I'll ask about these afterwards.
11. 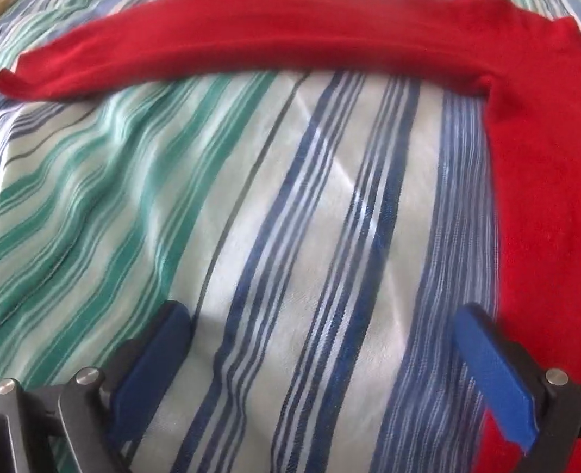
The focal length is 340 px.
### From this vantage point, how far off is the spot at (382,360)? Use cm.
9.9 centimeters.

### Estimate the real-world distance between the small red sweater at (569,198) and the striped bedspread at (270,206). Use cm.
14.7 centimeters.

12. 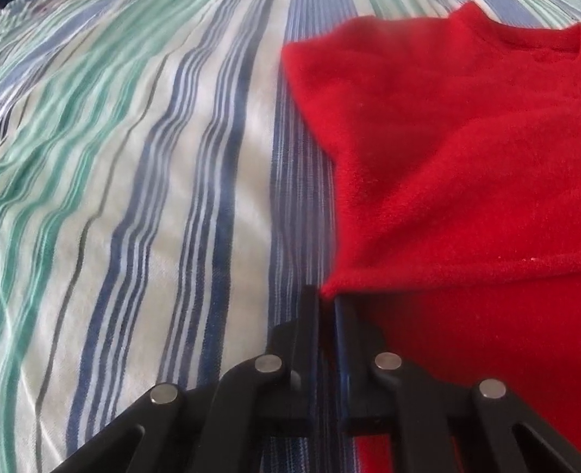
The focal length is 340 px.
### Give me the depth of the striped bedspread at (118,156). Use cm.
13.5 centimeters.

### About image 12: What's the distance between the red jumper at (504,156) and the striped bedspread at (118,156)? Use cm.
16.5 centimeters.

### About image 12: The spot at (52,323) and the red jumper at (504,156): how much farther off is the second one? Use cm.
2.0 centimeters.

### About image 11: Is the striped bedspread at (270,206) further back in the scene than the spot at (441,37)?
No.

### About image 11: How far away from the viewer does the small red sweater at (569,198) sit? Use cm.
12.5 centimeters.

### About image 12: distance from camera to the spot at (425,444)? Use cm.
5.0 centimeters.

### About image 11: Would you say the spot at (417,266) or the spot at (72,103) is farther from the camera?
The spot at (72,103).

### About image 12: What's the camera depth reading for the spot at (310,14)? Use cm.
20.8 centimeters.

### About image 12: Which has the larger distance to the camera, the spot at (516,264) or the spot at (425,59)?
The spot at (425,59).

